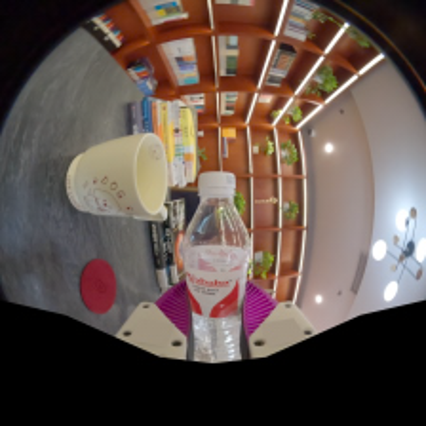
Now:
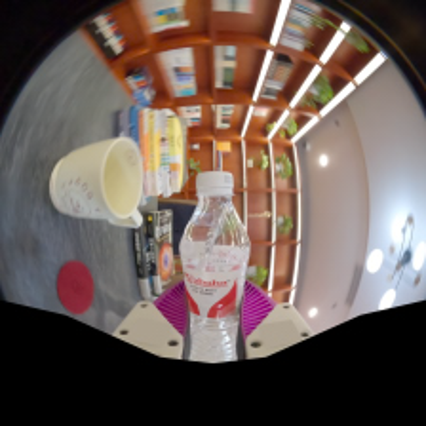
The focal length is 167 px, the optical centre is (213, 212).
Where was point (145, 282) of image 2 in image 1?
[162, 272]
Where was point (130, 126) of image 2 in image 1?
[143, 118]
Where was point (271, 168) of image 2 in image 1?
[276, 154]
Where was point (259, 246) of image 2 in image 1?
[266, 231]
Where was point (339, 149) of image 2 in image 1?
[344, 136]
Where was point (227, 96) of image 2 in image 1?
[230, 83]
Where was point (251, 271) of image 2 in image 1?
[259, 256]
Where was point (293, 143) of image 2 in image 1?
[298, 130]
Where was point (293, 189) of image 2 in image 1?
[299, 175]
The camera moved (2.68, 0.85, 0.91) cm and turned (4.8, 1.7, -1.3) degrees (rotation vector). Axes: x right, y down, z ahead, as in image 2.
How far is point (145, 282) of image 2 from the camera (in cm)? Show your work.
In image 1: (162, 272)
Lens distortion: too large to triangulate
Depth ≈ 37.9 cm
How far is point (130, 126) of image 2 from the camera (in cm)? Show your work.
In image 1: (143, 118)
Lens distortion: too large to triangulate
Depth ≈ 28.1 cm
